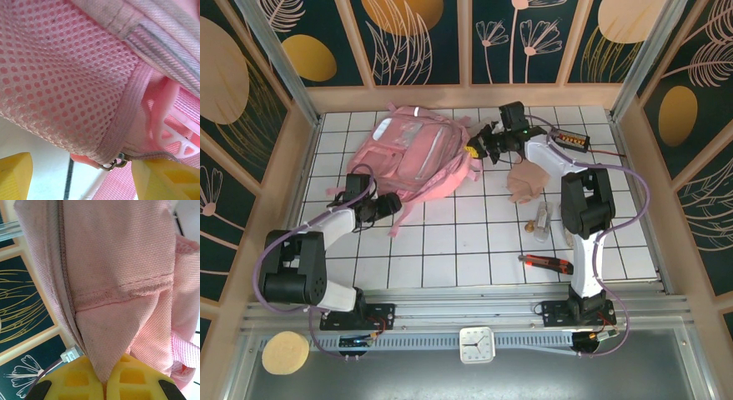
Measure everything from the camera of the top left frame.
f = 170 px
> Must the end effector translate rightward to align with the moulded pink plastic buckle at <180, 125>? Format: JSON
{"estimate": true}
